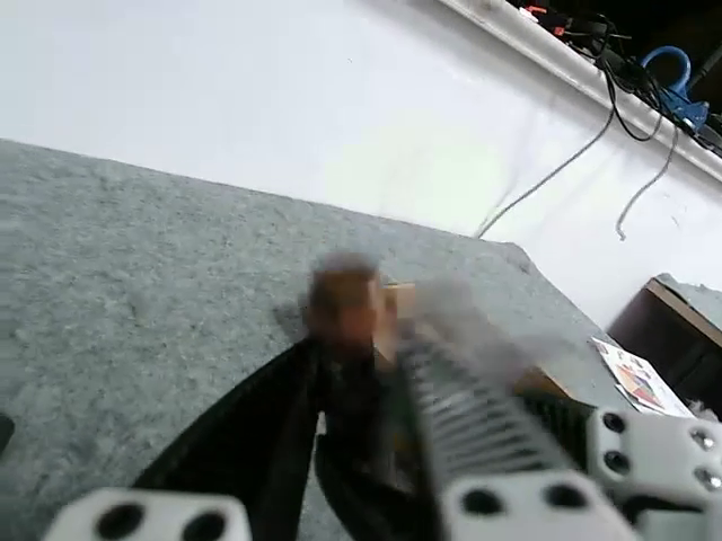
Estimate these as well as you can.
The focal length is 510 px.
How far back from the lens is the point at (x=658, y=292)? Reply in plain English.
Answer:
The point at (x=658, y=292) sits about 1116 millimeters away.
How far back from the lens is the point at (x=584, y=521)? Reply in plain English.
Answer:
The point at (x=584, y=521) sits about 65 millimeters away.
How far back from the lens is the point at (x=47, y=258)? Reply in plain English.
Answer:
The point at (x=47, y=258) sits about 304 millimeters away.
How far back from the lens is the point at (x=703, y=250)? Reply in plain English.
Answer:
The point at (x=703, y=250) sits about 1144 millimeters away.
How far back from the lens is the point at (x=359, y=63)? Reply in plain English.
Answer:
The point at (x=359, y=63) sits about 491 millimeters away.
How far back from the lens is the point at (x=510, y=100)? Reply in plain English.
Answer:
The point at (x=510, y=100) sits about 616 millimeters away.
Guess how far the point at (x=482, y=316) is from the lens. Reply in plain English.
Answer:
I'd say 534 millimeters.
